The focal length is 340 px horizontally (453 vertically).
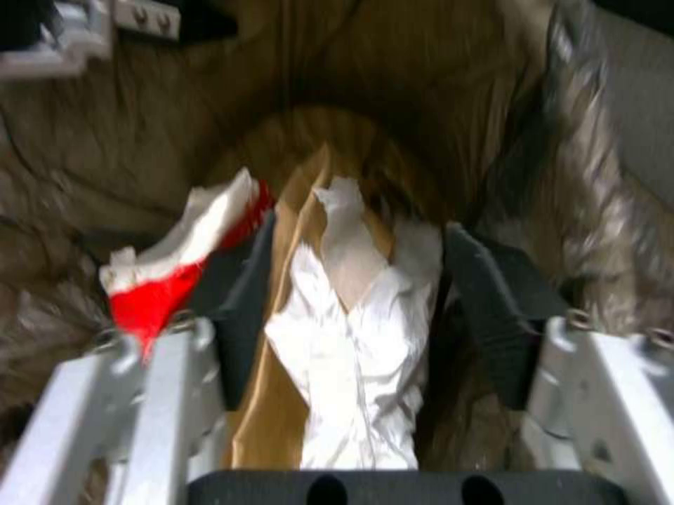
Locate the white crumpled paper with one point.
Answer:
(354, 351)

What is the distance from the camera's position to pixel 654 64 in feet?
1.419

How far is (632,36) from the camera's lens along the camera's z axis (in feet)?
1.460
